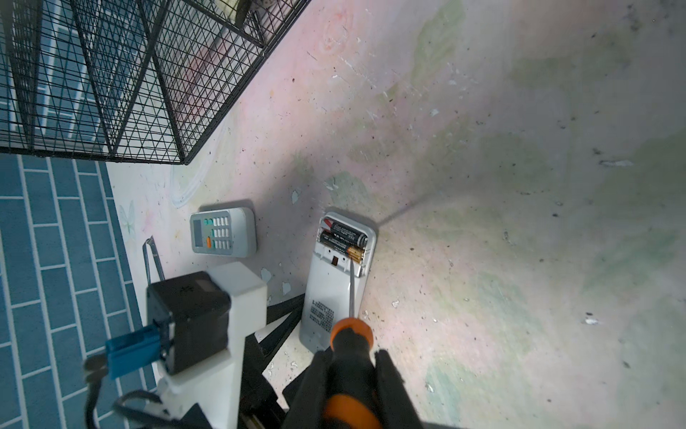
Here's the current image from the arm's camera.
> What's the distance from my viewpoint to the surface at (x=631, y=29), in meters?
Roughly 0.116 meters
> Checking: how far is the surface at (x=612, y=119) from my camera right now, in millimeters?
Roughly 121 millimeters
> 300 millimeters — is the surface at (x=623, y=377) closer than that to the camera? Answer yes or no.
Yes
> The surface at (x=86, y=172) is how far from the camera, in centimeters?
Roughly 62.0 centimeters
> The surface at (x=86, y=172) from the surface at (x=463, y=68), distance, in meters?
Roughly 0.882 meters
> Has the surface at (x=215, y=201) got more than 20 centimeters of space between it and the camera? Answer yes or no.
Yes
